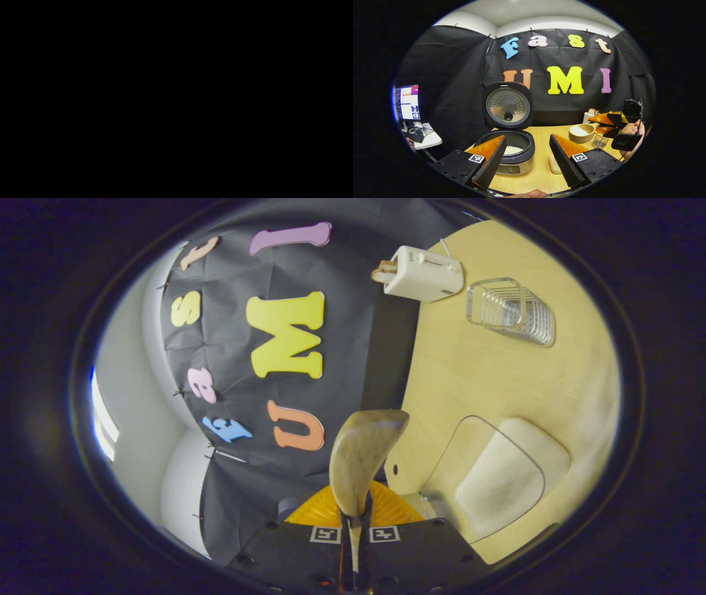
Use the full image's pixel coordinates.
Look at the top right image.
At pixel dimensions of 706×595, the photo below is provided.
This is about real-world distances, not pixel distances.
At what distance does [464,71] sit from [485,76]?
28.1 cm

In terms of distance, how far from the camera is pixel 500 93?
32.9 centimetres

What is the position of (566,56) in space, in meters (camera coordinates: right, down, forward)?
(0.370, -0.478, 0.698)

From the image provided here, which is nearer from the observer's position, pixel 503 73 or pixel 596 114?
pixel 596 114

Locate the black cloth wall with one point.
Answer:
[443,82]

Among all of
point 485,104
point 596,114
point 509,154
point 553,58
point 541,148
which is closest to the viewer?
point 509,154

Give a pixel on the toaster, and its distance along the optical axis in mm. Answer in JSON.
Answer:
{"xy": [587, 116], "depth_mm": 599}

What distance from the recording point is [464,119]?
723 mm

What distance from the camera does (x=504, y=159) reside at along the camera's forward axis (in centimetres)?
17.8

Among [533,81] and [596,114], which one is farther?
[533,81]

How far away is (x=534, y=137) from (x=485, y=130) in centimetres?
66.8

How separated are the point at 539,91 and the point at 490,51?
2.883 ft

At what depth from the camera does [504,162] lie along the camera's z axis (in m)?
0.166

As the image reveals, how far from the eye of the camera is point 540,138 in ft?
1.826

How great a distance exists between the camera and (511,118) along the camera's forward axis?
364 millimetres

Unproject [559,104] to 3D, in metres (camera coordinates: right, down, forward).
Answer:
(0.274, 0.043, 0.759)

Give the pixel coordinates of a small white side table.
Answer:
(428, 138)

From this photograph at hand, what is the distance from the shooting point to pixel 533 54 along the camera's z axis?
2.636 ft

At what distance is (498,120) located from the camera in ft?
1.219

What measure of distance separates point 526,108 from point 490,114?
6.51 inches
